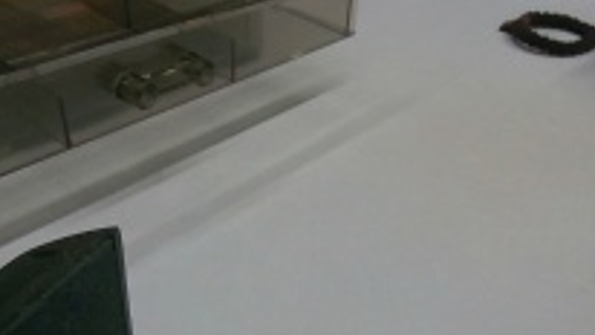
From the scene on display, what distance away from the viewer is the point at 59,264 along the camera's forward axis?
7.7 centimetres

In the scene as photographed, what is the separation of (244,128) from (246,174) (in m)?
0.039

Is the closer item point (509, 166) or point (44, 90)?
point (44, 90)

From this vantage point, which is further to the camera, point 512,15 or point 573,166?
point 512,15

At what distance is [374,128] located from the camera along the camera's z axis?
30.1 centimetres

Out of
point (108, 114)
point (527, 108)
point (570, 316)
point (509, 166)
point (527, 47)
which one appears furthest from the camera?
point (527, 47)

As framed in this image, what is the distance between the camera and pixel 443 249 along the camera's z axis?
22.4 cm

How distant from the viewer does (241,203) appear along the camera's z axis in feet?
0.819

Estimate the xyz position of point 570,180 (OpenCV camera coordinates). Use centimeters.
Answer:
(11.9, 0.5, 26.3)

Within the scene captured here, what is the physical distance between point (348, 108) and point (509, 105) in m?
0.086

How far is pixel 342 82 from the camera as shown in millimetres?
344

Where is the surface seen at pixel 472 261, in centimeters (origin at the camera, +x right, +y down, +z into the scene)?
(6.3, 3.4, 21.9)

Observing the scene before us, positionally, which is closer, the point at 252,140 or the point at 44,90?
the point at 44,90

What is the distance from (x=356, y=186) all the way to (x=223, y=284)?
0.250 ft

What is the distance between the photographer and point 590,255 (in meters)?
0.220

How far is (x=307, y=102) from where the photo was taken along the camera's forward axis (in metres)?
0.324

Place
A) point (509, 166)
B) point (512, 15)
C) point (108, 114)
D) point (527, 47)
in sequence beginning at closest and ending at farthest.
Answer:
1. point (108, 114)
2. point (509, 166)
3. point (527, 47)
4. point (512, 15)

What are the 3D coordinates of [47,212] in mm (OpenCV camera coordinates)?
(-92, 17, 245)

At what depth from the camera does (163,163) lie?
10.78 inches

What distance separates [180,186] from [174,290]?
6.1 cm

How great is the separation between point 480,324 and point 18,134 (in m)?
0.155

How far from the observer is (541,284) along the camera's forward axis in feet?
0.680

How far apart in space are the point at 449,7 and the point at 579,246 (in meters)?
0.272
